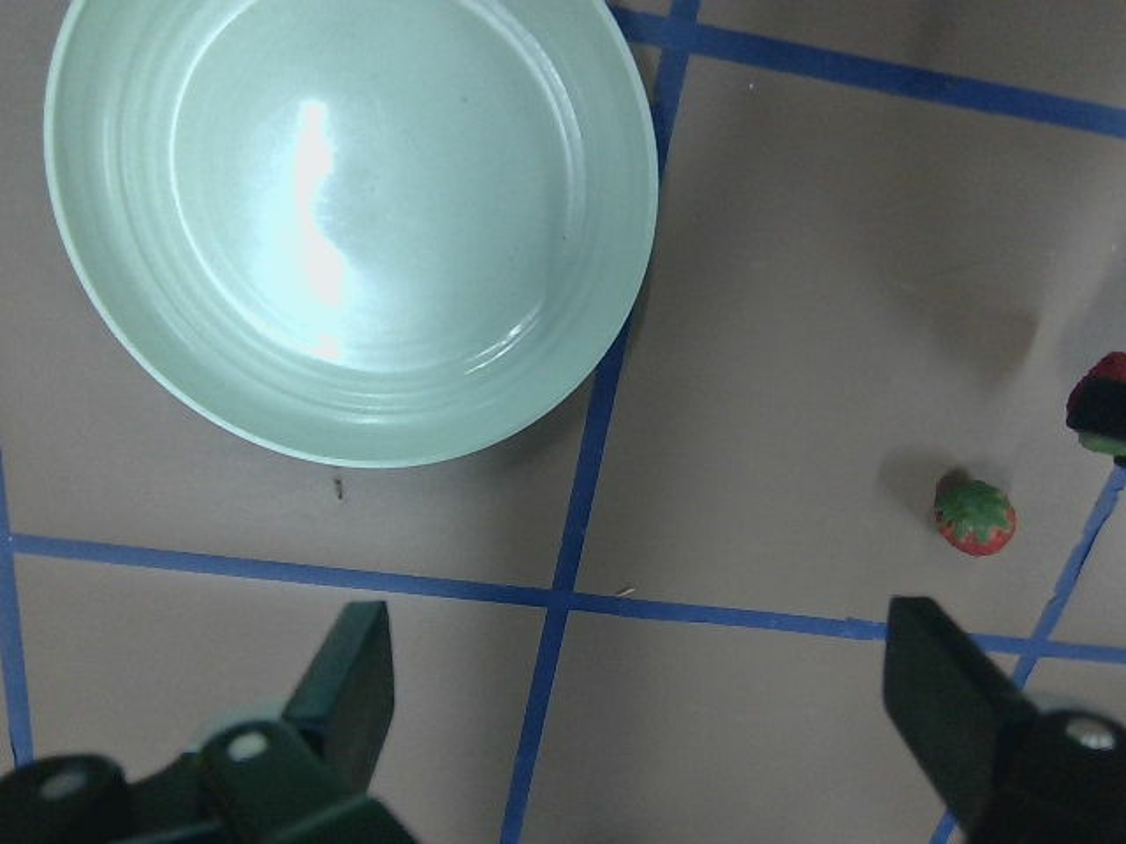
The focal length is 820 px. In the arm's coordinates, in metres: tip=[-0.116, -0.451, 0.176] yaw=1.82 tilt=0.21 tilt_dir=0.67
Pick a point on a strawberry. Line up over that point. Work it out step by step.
Strawberry: at (975, 517)
Spot straight below the gripper: (581, 367)
Offset right in the image ≈ 0.161 m
Offset up in the image ≈ -0.073 m
Image right, in the arm's axes = (cos(yaw), sin(yaw)) = (cos(1.82), sin(1.82)) = (-0.247, 0.969)
Image up, in the arm's axes = (-sin(yaw), cos(yaw)) = (-0.969, -0.247)
Move = offset right · image right + offset up · image up = 0.161 · (-0.247, 0.969) + (-0.073) · (-0.969, -0.247) = (0.031, 0.174) m
New position = tip + move = (-0.116, -0.451) + (0.031, 0.174) = (-0.085, -0.277) m
Length of the move = √(0.031² + 0.174²) = 0.177 m
Lined up before moving (within 0.02 m)? 0.177 ≥ 0.02, so no
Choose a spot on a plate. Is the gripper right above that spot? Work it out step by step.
Plate: at (358, 220)
Spot straight below the gripper: (581, 367)
Offset right in the image ≈ -0.077 m
Offset up in the image ≈ 0.051 m
Image right, in the arm's axes = (cos(yaw), sin(yaw)) = (cos(1.82), sin(1.82)) = (-0.247, 0.969)
Image up, in the arm's axes = (-sin(yaw), cos(yaw)) = (-0.969, -0.247)
Move = offset right · image right + offset up · image up = -0.077 · (-0.247, 0.969) + 0.051 · (-0.969, -0.247) = (-0.030, -0.087) m
New position = tip + move = (-0.116, -0.451) + (-0.030, -0.087) = (-0.146, -0.538) m
Length of the move = √((-0.030)² + (-0.087)²) = 0.092 m
Lined up (within 0.02 m)? 0.092 ≥ 0.02, so no
